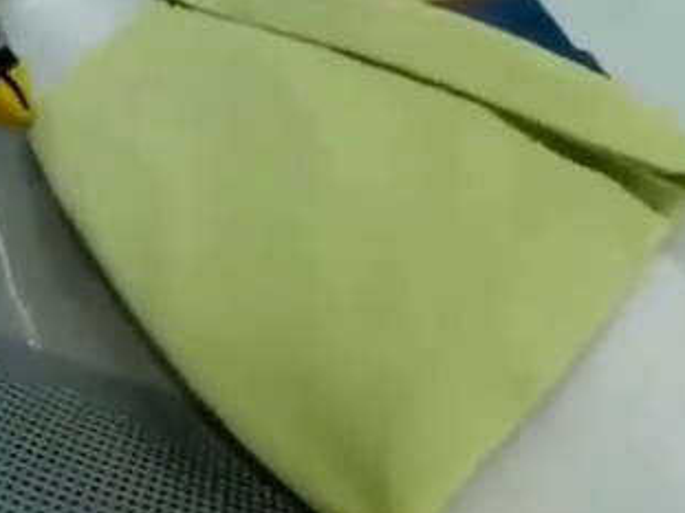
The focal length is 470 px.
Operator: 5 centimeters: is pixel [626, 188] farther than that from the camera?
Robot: Yes
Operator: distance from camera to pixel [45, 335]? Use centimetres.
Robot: 19
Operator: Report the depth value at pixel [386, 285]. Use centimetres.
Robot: 13
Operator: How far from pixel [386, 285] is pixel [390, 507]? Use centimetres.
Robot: 6
